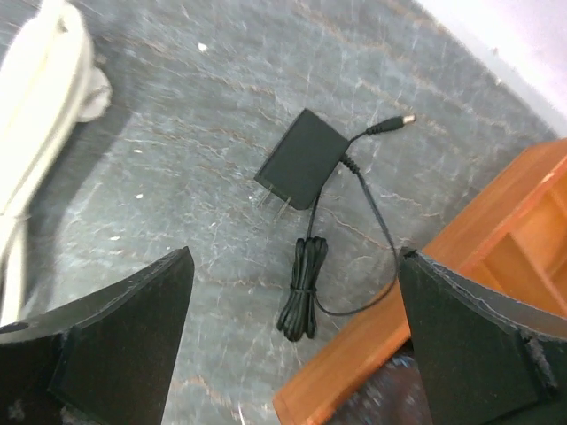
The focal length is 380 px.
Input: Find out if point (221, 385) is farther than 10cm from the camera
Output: yep
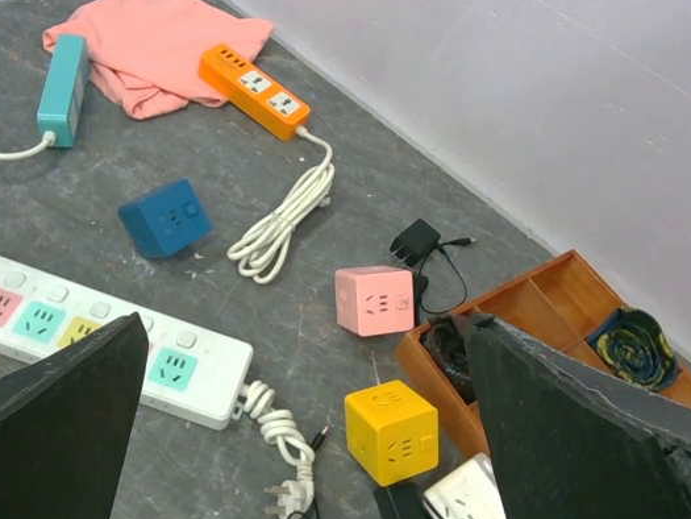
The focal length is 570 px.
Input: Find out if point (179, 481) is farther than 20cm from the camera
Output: yep
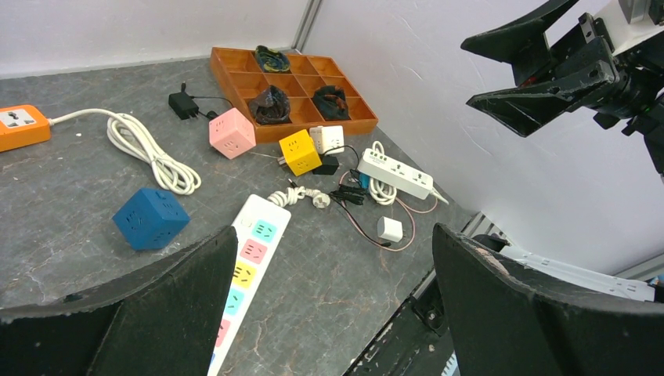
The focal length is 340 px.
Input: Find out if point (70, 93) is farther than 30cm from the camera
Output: yep
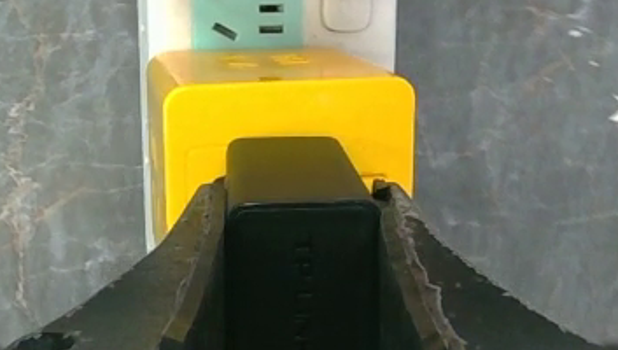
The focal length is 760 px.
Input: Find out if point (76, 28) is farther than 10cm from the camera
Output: yep
